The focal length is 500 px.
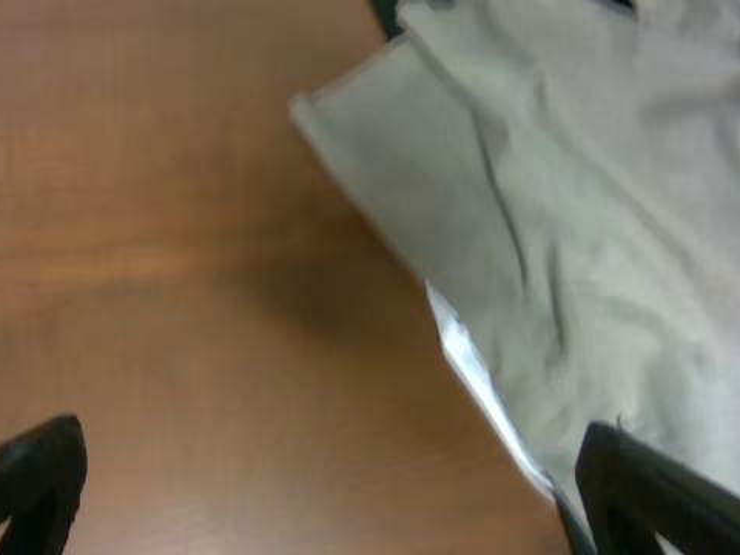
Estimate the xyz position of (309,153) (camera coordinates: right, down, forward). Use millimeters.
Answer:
(-41, -82, 327)

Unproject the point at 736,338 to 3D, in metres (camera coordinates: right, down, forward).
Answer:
(0.208, 0.035, 0.300)

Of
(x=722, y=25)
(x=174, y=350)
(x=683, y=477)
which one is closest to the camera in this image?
(x=683, y=477)

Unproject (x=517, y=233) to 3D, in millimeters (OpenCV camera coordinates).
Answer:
(87, -26, 305)

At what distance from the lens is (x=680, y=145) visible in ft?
1.06

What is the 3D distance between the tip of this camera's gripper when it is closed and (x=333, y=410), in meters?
0.19

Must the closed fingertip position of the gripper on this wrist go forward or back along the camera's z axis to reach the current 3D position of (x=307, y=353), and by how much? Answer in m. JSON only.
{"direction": "forward", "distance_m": 0.194}

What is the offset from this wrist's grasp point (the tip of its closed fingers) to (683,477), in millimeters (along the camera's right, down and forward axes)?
(52, -6, -20)

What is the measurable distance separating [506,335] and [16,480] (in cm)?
26.0

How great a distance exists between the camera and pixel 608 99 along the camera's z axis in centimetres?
31.8

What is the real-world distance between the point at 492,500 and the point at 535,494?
25 millimetres

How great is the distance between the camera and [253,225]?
0.31 metres

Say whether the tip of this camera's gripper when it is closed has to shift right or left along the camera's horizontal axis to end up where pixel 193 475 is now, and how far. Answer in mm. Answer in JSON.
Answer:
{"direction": "left", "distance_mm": 87}

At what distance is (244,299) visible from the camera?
29.2 cm

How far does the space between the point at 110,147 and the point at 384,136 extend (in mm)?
177

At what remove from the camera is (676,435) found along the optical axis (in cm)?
28.3

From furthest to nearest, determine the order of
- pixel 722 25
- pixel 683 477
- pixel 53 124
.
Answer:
pixel 722 25, pixel 53 124, pixel 683 477

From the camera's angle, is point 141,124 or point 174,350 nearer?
point 174,350

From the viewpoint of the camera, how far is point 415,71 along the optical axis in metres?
0.34

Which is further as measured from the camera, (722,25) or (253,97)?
(722,25)

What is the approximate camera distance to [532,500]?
0.929 ft

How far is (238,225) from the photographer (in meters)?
0.30

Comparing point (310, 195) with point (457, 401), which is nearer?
point (457, 401)

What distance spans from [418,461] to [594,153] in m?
0.21

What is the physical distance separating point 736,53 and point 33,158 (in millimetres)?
473

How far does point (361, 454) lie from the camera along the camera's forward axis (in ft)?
0.91

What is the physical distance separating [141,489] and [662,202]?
33.8cm
